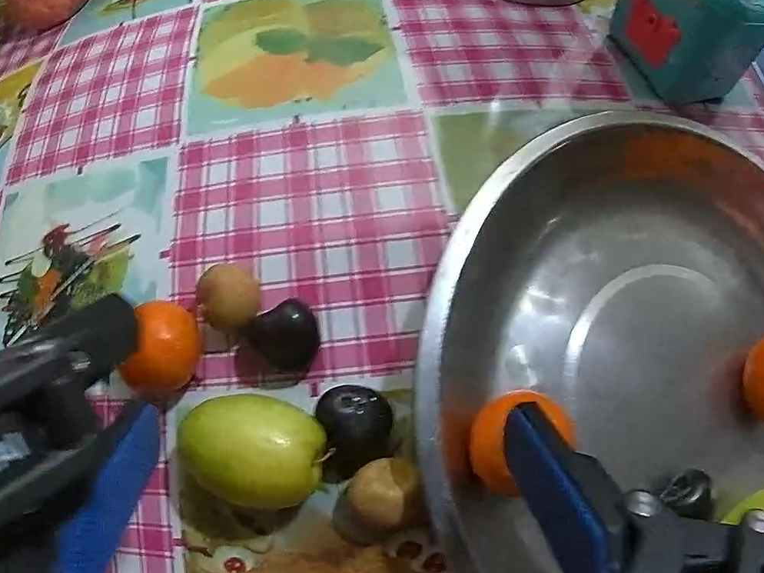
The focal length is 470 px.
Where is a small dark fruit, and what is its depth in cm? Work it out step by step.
Pixel: (285, 334)
Edge pixels: (267, 312), (310, 364)
Size in pixels = √((310 − 267)² + (364 − 312)²) = 67 px
Physical size ≈ 2.5 cm
Distance from the camera = focal length × physical size ÷ size in pixels = 470 × 2.5 ÷ 67 = 17.5 cm
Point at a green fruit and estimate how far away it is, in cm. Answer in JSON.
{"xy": [255, 452], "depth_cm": 13.9}
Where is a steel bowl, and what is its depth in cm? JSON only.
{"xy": [614, 271], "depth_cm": 17.9}
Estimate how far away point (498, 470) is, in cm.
13.6
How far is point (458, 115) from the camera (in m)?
0.216
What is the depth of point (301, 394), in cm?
17.8
